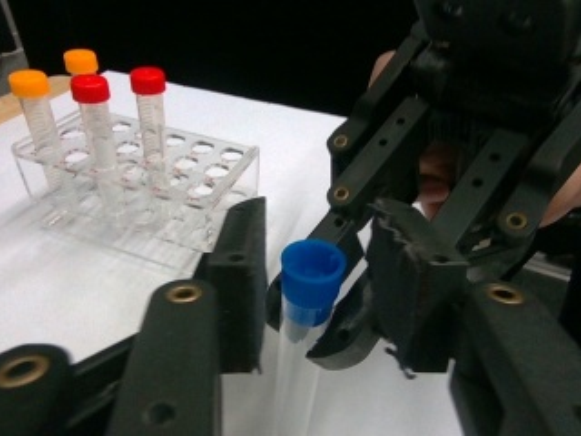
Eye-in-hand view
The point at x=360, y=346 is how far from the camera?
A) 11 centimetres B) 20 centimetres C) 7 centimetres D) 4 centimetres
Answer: A)
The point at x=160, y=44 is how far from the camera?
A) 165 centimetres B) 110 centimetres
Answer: B)
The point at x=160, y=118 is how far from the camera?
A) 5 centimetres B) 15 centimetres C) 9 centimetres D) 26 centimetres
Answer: D)
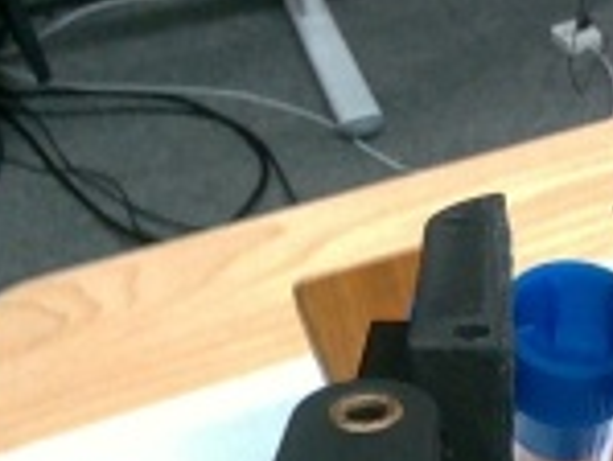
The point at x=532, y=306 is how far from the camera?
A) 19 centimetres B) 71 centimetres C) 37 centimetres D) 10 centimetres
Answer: D)
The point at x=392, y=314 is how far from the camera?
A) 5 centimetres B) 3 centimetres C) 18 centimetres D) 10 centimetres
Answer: C)
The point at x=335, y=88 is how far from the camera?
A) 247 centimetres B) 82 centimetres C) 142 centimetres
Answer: C)
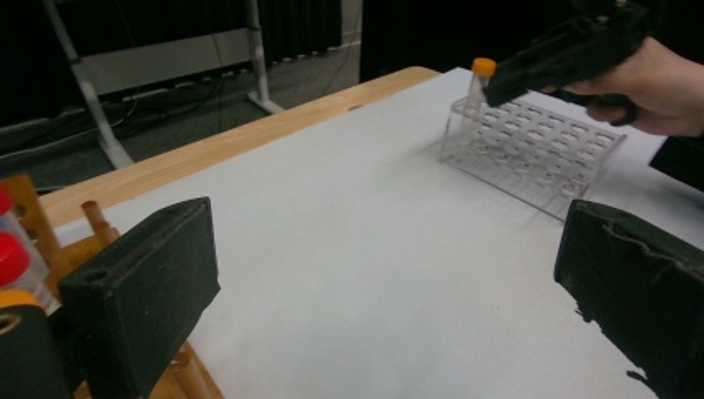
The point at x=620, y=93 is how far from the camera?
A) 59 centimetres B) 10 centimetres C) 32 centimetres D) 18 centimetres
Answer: C)
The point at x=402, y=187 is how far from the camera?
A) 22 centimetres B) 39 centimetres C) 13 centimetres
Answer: B)
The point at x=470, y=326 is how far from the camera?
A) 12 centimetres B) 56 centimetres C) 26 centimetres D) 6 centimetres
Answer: C)
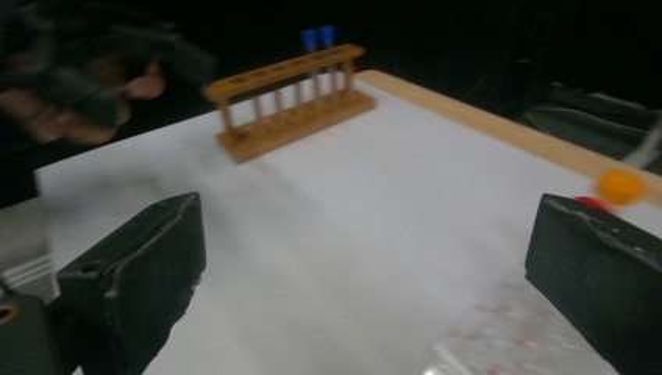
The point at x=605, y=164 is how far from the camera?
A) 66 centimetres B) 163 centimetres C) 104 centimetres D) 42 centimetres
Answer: D)
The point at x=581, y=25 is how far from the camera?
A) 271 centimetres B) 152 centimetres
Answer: B)
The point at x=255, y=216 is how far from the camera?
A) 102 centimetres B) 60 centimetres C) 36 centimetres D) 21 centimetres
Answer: C)
